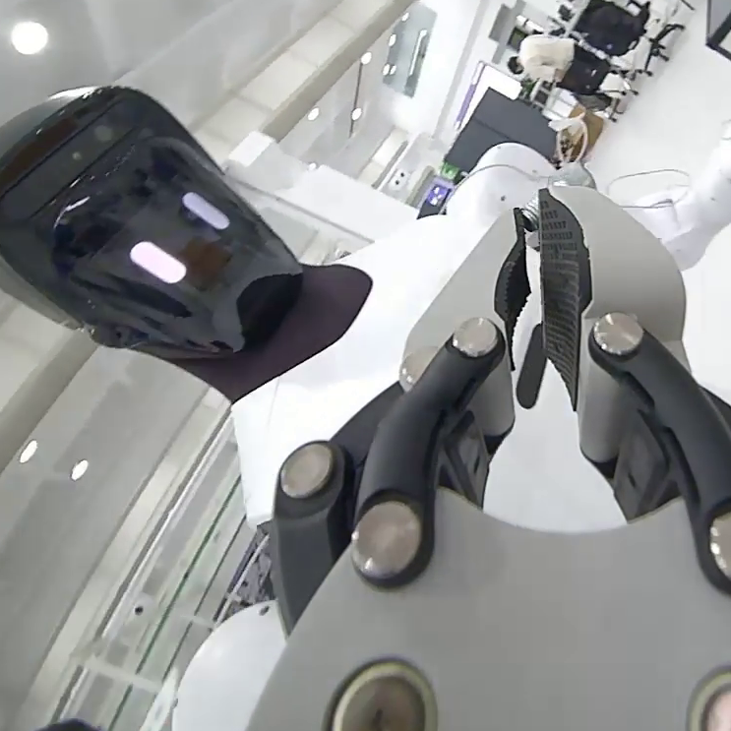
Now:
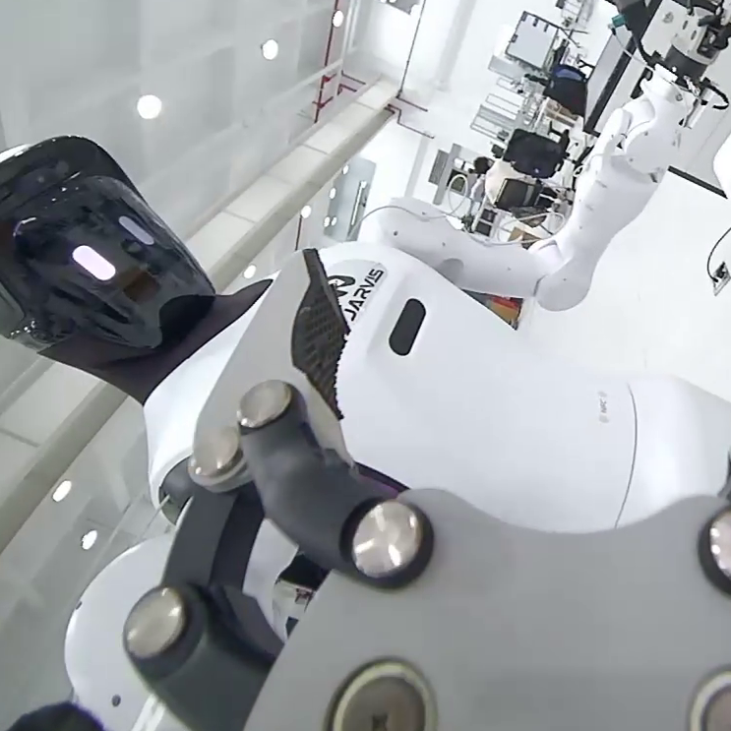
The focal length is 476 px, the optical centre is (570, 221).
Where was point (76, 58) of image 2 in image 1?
out of view
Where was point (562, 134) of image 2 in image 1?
[642, 6]
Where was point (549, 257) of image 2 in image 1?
[664, 220]
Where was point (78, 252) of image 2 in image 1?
[136, 249]
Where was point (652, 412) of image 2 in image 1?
out of view
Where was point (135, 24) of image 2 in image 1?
out of view
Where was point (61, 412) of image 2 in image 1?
hidden
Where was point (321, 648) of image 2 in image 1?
on the gripper
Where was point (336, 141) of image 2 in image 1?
out of view
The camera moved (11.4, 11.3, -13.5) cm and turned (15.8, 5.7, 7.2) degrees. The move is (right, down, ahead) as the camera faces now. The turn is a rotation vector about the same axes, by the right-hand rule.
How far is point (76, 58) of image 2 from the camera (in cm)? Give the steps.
Match in image 1: out of view, so can't triangulate
Estimated depth ≈ 378.7 cm
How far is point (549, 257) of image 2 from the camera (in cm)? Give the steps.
Match in image 1: (664, 220)
Lens distortion: small
With the camera's turn undone = (664, 220) rotated by (-15.8, -5.7, -7.2) degrees = (625, 344)
Parallax in y = 344 − 257 = 87 px
Pixels from centre = 344 − 221 = 123 px
Depth = (focal length × move down − pixels from centre × move ahead) / parallax = (476 × 11.3 − 123 × (-13.5)) / 87 = (5378.8 − (-1660.5)) / 87 = 7039.3 / 87 = 80.9 cm
